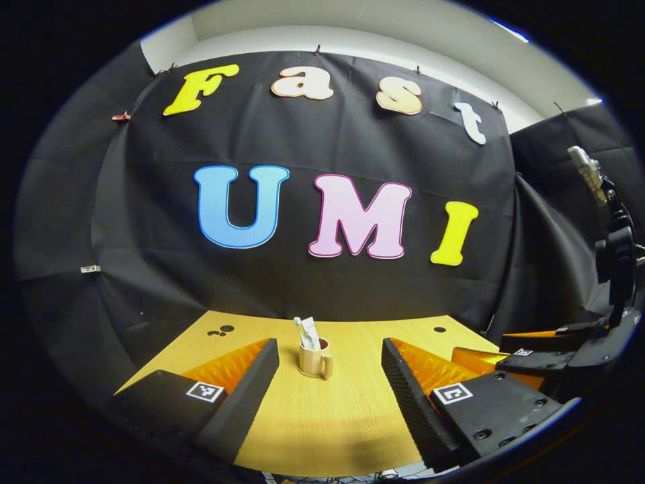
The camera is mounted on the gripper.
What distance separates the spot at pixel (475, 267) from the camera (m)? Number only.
0.79

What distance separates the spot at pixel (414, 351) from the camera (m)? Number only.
0.12

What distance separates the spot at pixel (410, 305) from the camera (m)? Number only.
0.81

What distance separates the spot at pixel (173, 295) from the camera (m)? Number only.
0.68

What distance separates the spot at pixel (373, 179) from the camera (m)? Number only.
0.73

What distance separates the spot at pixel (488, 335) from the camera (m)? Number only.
0.70

